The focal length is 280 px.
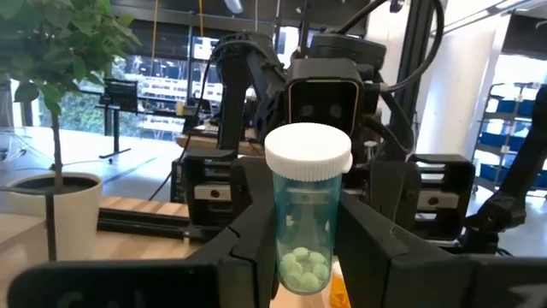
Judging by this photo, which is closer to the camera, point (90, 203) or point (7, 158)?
point (90, 203)

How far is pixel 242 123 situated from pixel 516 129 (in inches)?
174.98

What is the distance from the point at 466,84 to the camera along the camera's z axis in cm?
363.2

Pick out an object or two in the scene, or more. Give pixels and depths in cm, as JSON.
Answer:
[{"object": "green bottle", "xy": [305, 217], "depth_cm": 8.6}]

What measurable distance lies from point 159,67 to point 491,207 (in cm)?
418.7

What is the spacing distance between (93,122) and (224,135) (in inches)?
167.06

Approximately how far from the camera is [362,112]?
0.19 metres

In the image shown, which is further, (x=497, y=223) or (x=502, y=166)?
(x=502, y=166)

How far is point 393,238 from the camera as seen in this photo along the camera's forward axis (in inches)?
2.65

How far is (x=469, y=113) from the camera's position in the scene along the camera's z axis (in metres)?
3.68

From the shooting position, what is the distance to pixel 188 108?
148.01 inches

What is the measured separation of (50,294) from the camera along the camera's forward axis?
3.7 centimetres

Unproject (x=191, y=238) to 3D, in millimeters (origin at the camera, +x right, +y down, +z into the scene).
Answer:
(-180, 174, 590)

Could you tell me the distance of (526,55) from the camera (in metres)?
3.90

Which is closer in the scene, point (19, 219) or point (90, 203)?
point (19, 219)

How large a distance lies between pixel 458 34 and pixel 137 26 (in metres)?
4.38

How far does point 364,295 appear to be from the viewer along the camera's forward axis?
0.07 m

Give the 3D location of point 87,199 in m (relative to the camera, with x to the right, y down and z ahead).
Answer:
(-0.324, 0.074, 0.471)
